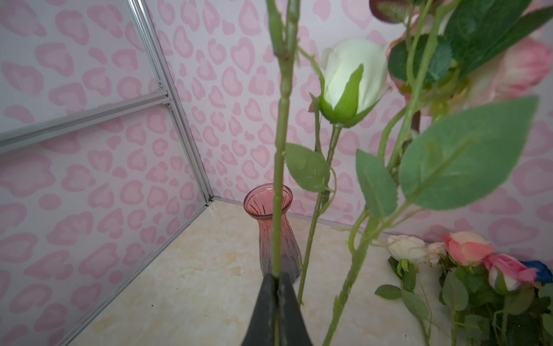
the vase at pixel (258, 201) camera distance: 0.401 metres
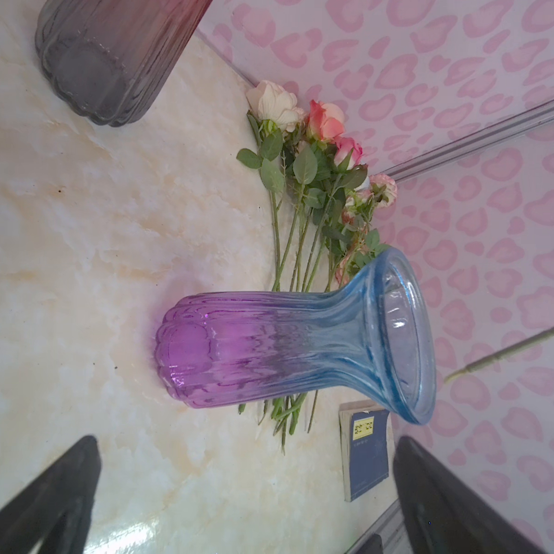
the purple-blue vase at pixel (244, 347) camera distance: 0.237 metres
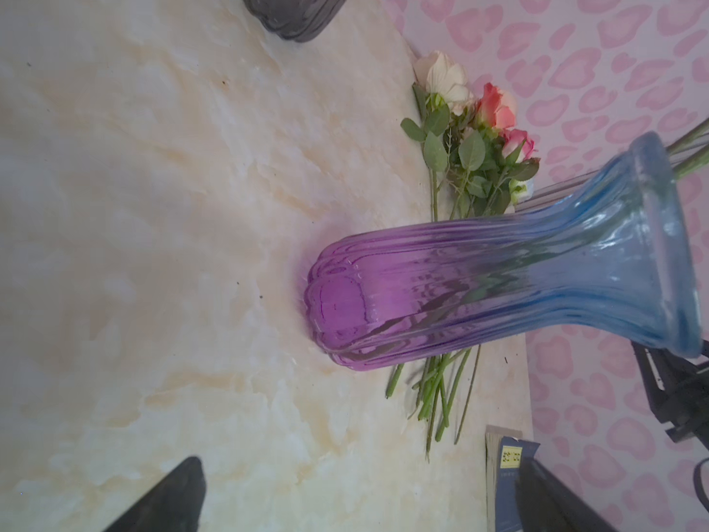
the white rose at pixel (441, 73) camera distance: 0.465 metres
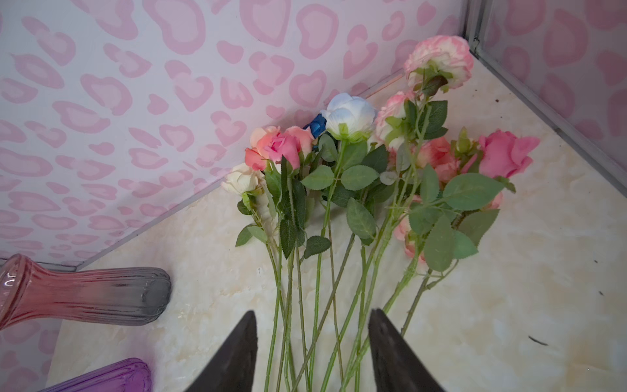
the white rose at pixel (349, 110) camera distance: 0.306 metres
